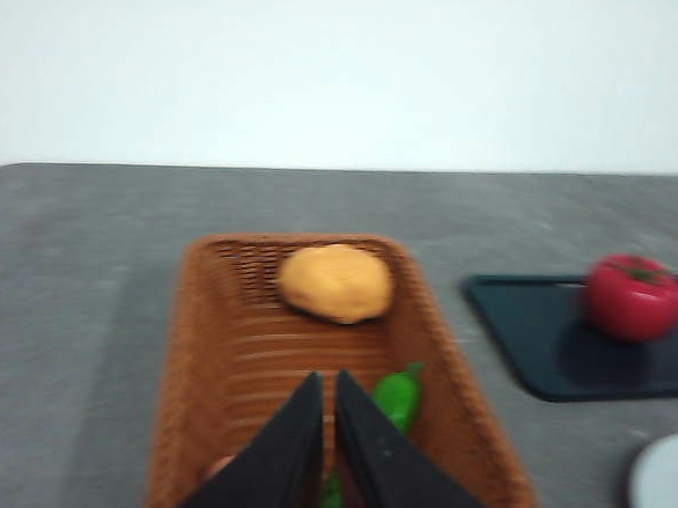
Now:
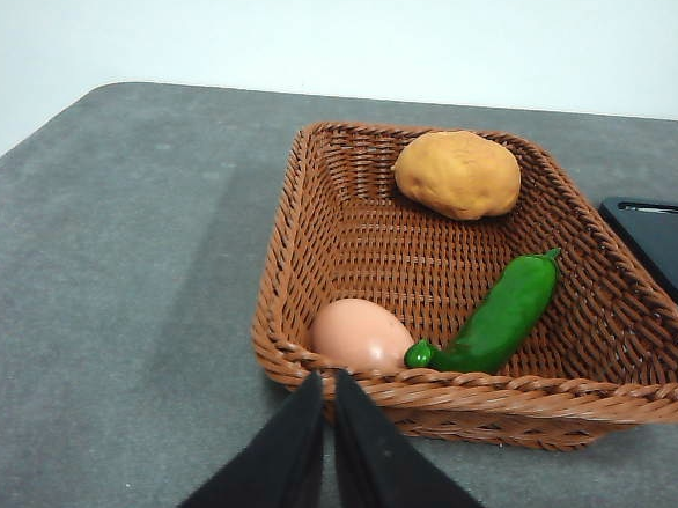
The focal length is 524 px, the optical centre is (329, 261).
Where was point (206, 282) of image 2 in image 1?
[104, 423]
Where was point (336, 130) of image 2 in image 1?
[221, 244]
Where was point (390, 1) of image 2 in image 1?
[273, 82]
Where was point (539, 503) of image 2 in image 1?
out of view
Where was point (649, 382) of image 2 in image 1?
out of view
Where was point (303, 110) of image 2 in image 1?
[197, 188]
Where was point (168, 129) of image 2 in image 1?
[57, 226]
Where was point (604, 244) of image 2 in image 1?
[450, 367]
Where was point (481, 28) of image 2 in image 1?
[359, 103]
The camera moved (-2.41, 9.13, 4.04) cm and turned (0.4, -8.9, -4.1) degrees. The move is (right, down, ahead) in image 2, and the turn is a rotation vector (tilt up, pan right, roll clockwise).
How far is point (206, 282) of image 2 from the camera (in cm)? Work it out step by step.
Match in image 1: (104, 423)
Lens distortion: small
Corrected for the turn = (104, 423) rotated by (-0.4, 8.9, 4.1) degrees = (184, 405)
Parallax in y = 405 - 282 = 123 px
Pixels from centre = 405 - 261 = 144 px
Depth = (focal length * move down - pixels from centre * move ahead) / parallax = (524 * 9.13 - 144 * 4.04) / 123 = (4784.12 - 581.76) / 123 = 4202.36 / 123 = 34.2 cm
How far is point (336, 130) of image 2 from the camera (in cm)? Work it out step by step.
Match in image 1: (221, 244)
Lens distortion: small
Corrected for the turn = (221, 244) rotated by (-0.4, 8.9, 4.1) degrees = (305, 243)
Parallax in y = 243 - 130 = 113 px
Pixels from centre = 243 - 261 = -18 px
Depth = (focal length * move down - pixels from centre * move ahead) / parallax = (524 * 9.13 - (-18) * 4.04) / 113 = (4784.12 - (-72.72)) / 113 = 4856.84 / 113 = 43.0 cm
